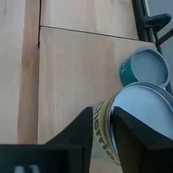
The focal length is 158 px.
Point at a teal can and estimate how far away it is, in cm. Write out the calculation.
Location: (145, 69)
Edges: (120, 66), (168, 68)
Size in the image = sqrt((168 - 120)^2 + (68 - 66)^2) = 48 px
Actual size ≈ 7.0 cm
Distance from the camera = focal length * actual size / size in the image = 158 * 7.0 / 48 = 23.0 cm
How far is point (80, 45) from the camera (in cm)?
23.2
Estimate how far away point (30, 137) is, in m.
0.215
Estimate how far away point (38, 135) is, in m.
0.178
